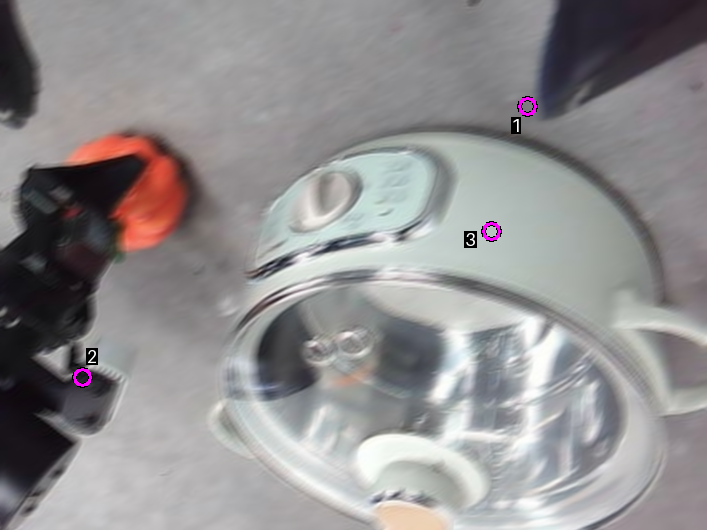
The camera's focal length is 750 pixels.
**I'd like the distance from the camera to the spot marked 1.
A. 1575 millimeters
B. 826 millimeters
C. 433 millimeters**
C.

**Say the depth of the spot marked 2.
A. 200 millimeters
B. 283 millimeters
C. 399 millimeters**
C.

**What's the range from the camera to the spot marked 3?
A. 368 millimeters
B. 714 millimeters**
A.

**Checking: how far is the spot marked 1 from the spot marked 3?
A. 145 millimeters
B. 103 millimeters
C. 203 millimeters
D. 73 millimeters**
B.

